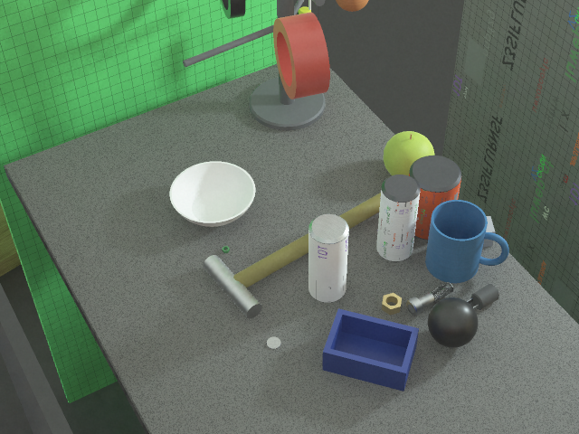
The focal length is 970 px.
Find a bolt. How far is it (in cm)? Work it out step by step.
Position in the image: (428, 298)
Endpoints: (408, 309), (452, 287)
Apparent size = sqrt((452 - 408)^2 + (309 - 287)^2) = 49 px
True size ≈ 7.1 cm
Distance = focal length * true size / apparent size = 970 * 7.1 / 49 = 140.6 cm
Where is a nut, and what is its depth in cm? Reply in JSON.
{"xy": [393, 299], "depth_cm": 135.9}
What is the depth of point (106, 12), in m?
1.59
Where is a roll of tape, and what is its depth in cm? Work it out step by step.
Position in the image: (301, 54)
Endpoints: (294, 16), (309, 95)
Apparent size = sqrt((309 - 294)^2 + (95 - 16)^2) = 80 px
True size ≈ 10.8 cm
Distance = focal length * true size / apparent size = 970 * 10.8 / 80 = 130.9 cm
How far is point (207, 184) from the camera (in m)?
1.51
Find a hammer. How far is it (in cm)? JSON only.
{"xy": [273, 262], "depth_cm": 138.6}
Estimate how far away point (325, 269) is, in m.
1.31
